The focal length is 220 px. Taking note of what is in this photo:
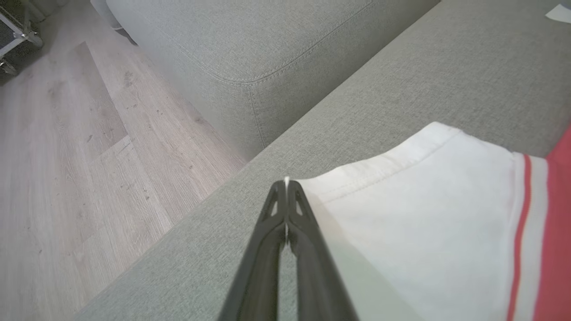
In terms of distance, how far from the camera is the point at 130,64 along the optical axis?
1.072 m

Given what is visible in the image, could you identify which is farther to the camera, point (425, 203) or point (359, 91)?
point (359, 91)

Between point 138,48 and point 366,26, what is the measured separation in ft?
4.163

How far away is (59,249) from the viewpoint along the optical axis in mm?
637

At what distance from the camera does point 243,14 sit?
0.353m

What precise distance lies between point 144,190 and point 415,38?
0.764 meters

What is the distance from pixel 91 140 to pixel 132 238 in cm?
52.5

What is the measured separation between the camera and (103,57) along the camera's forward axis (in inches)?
46.48

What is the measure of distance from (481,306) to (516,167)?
0.093m

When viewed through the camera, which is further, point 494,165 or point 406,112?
point 406,112

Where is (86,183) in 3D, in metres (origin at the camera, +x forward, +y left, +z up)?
(0.743, 0.698, -0.049)

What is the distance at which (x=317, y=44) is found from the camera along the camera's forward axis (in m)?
0.322

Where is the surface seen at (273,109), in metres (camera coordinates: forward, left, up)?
(0.328, 0.018, 0.091)

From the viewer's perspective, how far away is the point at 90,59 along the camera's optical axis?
3.955 ft

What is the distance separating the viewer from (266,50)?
0.316m

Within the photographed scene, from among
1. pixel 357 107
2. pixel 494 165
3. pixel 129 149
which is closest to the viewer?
pixel 494 165

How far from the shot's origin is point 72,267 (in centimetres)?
59.9
